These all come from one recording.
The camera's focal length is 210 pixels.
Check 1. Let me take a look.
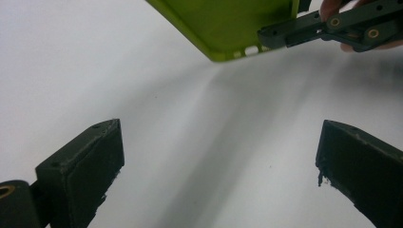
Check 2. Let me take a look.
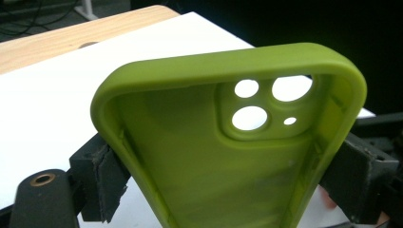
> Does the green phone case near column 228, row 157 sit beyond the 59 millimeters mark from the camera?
yes
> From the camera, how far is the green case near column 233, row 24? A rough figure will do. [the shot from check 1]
152 millimeters
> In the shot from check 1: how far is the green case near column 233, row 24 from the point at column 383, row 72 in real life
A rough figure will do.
215 millimeters
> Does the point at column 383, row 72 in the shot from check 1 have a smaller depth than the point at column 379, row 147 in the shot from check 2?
no
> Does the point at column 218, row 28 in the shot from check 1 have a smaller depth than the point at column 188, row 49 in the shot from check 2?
yes
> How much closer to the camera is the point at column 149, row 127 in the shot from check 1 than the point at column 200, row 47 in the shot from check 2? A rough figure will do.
202 millimeters
